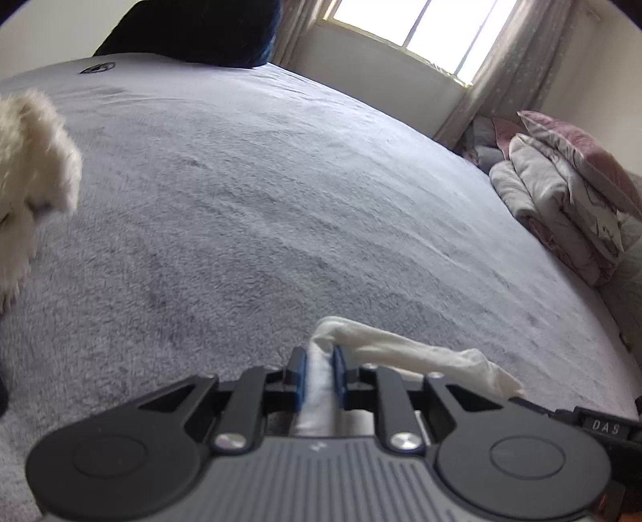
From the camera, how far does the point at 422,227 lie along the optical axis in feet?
1.240

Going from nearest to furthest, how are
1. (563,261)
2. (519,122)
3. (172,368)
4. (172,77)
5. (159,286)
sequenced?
(172,368) < (159,286) < (172,77) < (563,261) < (519,122)

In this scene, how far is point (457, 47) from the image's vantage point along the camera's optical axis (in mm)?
1755

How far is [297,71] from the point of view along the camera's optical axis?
2.042 meters

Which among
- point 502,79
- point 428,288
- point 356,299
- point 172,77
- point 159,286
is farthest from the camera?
point 502,79

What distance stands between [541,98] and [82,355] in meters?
2.945

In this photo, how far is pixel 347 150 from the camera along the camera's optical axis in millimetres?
500

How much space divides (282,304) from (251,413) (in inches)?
4.59

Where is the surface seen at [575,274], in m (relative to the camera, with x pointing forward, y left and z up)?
(0.794, -0.935, 0.031)

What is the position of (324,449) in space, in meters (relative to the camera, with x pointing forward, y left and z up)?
(0.061, -0.001, -0.038)

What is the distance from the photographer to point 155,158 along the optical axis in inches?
9.71

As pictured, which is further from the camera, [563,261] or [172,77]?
[563,261]

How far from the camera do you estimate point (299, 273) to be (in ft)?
0.702

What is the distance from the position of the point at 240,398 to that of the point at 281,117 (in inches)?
21.81

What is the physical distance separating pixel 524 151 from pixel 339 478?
1.415m

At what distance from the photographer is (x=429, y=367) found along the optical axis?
0.169 meters

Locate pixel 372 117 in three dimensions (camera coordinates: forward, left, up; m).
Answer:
(1.036, -0.212, 0.649)

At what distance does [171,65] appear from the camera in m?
0.632

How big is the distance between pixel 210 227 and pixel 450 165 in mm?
1005

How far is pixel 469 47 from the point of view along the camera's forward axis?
1.717m

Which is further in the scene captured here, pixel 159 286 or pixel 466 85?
pixel 466 85

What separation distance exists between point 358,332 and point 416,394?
7.9cm

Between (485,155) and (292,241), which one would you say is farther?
(485,155)
